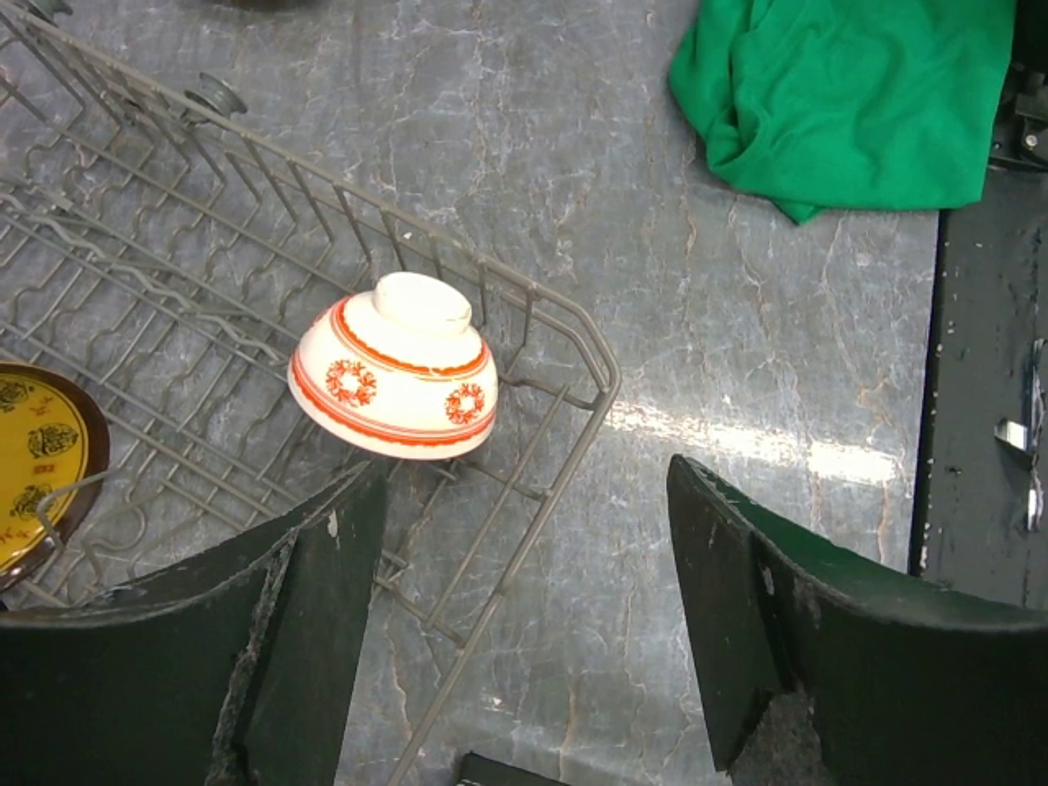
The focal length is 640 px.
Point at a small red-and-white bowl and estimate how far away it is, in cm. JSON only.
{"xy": [395, 372], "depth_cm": 30.0}
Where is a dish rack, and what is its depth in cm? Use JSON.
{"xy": [176, 246], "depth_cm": 42.2}
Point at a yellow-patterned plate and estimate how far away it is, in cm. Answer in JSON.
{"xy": [53, 426], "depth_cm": 34.8}
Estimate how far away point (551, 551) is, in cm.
38.1
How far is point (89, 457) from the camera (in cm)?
36.7
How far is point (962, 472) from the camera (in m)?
0.397
